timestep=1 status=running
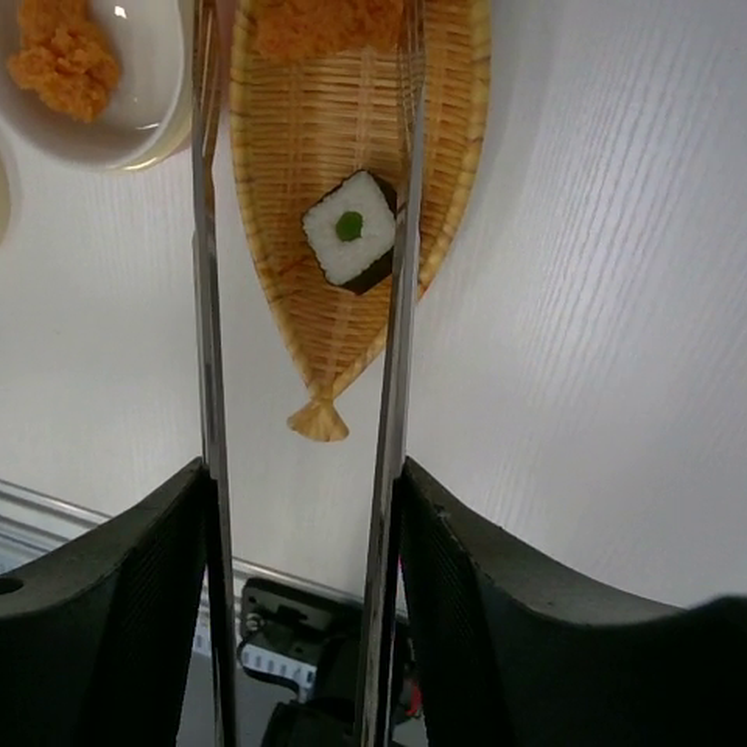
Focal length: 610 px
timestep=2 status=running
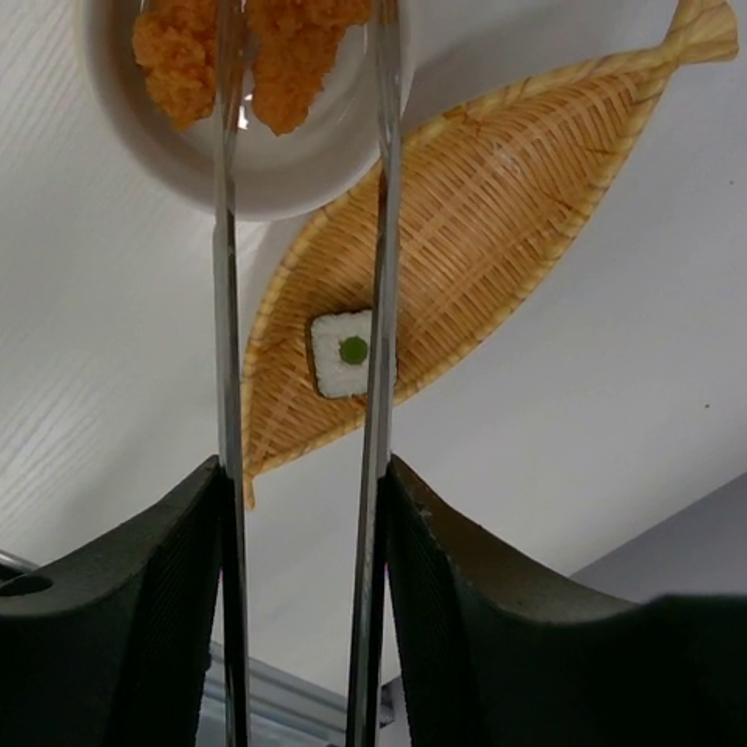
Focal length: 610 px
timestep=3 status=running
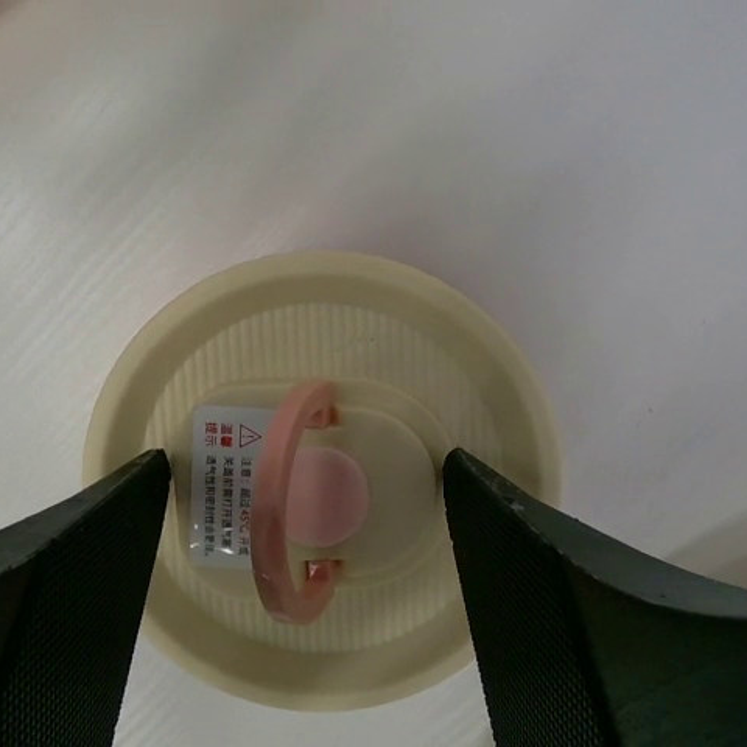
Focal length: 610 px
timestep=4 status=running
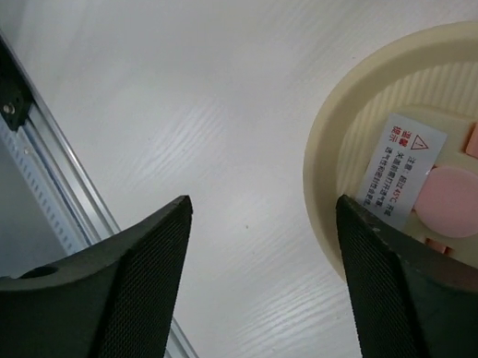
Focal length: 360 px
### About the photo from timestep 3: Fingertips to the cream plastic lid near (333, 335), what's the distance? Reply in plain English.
3.2 cm.

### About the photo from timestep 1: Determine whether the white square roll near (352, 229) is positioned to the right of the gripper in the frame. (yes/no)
yes

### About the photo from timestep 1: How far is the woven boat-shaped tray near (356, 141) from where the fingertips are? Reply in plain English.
I'd put it at 18.0 cm.

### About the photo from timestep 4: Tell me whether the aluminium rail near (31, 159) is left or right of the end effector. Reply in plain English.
Looks like left.

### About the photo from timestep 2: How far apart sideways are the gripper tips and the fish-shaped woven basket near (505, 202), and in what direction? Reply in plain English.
Something like 9.1 cm right.

